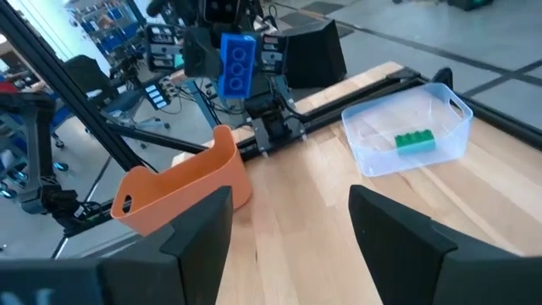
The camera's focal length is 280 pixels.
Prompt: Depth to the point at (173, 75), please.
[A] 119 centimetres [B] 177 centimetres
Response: [B] 177 centimetres

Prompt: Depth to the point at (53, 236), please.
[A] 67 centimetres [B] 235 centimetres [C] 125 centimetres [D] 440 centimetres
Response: [B] 235 centimetres

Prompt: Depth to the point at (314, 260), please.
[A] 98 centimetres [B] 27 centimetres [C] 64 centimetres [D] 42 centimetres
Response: [D] 42 centimetres

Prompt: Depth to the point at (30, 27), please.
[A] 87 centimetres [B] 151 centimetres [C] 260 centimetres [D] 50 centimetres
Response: [D] 50 centimetres

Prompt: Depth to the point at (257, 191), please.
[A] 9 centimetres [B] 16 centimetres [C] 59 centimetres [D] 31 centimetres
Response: [C] 59 centimetres

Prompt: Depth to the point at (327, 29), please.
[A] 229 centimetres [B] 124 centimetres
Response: [A] 229 centimetres

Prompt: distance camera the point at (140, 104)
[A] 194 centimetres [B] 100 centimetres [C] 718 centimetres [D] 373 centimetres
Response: [D] 373 centimetres

